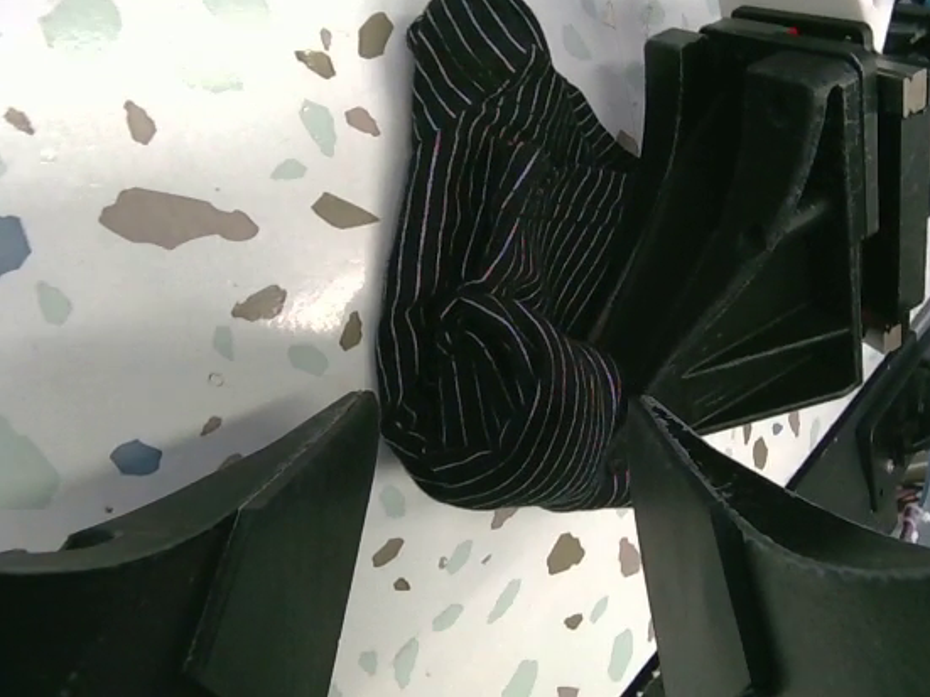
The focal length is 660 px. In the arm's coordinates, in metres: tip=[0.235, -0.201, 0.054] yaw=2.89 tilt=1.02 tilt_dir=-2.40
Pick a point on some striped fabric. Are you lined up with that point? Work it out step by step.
Striped fabric: pixel (502, 407)
Where the gripper would land if lowered vertically: (410, 385)
Offset right in the image ≈ 0.011 m
Offset up in the image ≈ -0.004 m
Image right, in the arm's axes = (cos(yaw), sin(yaw)) = (cos(2.89), sin(2.89)) = (-0.969, 0.249)
Image up, in the arm's axes = (-sin(yaw), cos(yaw)) = (-0.249, -0.969)
Move = offset right * image right + offset up * image up = 0.011 * (-0.969, 0.249) + (-0.004) * (-0.249, -0.969) = (-0.010, 0.007) m
Goal = tip + move = (0.235, -0.201) + (-0.010, 0.007) = (0.225, -0.194) m
Length of the move = sqrt((-0.010)^2 + 0.007^2) = 0.012 m
Lined up (within 0.02 m)? 0.012 < 0.02, so yes
